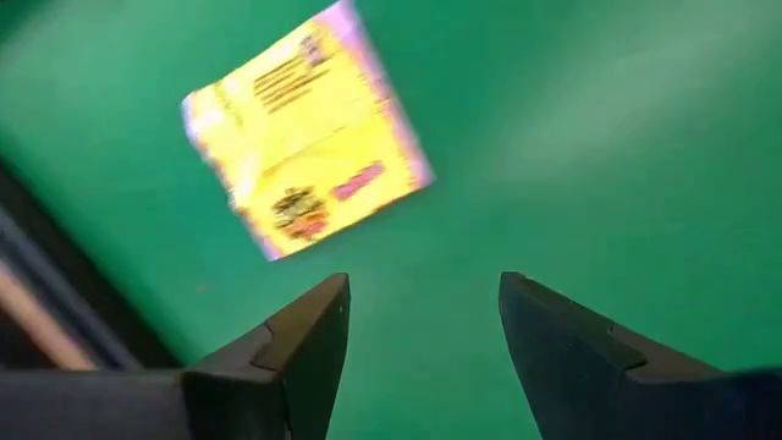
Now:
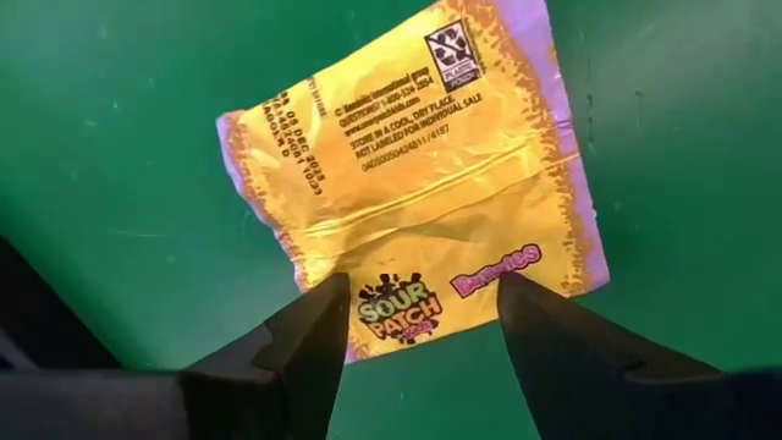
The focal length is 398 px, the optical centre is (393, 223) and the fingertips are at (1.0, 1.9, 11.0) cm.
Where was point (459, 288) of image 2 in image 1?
[337, 195]
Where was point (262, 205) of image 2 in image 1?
[207, 153]
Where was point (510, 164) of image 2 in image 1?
[353, 109]
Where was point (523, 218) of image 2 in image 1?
[368, 143]
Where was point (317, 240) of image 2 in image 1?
[242, 171]
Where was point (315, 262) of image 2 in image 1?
[242, 188]
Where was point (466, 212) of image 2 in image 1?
[333, 140]
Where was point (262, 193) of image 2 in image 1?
[208, 143]
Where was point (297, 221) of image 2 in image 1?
[230, 161]
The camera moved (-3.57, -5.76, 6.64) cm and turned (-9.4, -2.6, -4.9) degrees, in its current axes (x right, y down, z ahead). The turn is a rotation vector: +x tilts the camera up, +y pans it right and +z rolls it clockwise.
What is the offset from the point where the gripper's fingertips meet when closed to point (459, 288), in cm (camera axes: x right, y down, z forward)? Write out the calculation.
In image 1: (337, 195)
Lens distortion: small
Corrected for the turn = (337, 195) rotated by (9.4, 2.6, 4.9) degrees = (360, 124)
Parallax in y = 124 − 288 = -164 px
Pixels from centre = 124 − 223 = -99 px
Depth = (focal length × move down − pixels from centre × move ahead) ÷ parallax = (398 × (-5.76) − (-99) × 6.64) ÷ (-164) = (-2292.48 − (-657.36)) ÷ (-164) = -1635.12 ÷ (-164) = 10.0 cm
Right of the camera = (x − centre x) × depth ÷ focal length = (459 − 393) × 10.0 ÷ 398 = 1.7 cm
Down from the camera = (y − centre y) × depth ÷ focal length = (288 − 223) × 10.0 ÷ 398 = 1.6 cm
From the fingertips = (right, down, depth) − fingertips = (1.7, 1.6, 10.0) − (1.0, 1.9, 11.0) = (0.7, -0.3, -1.0) cm
Between the fingers? yes
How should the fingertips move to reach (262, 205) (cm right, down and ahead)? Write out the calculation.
In image 1: (207, 153)
Lens distortion: small
Corrected for the turn = (207, 153) rotated by (9.4, 2.6, 4.9) degrees = (230, 70)
Parallax in y = 70 − 205 = -135 px
Pixels from centre = 70 − 223 = -153 px
Depth = (focal length × move down − pixels from centre × move ahead) ÷ parallax = (398 × (-5.76) − (-153) × 6.64) ÷ (-135) = (-2292.48 − (-1015.92)) ÷ (-135) = -1276.56 ÷ (-135) = 9.5 cm
Right of the camera = (x − centre x) × depth ÷ focal length = (262 − 393) × 9.5 ÷ 398 = -3.1 cm
Down from the camera = (y − centre y) × depth ÷ focal length = (205 − 223) × 9.5 ÷ 398 = -0.4 cm
From the fingertips = (right, down, depth) − fingertips = (-3.1, -0.4, 9.5) − (1.0, 1.9, 11.0) = (-4.1, -2.3, -1.5) cm
Between the fingers? no
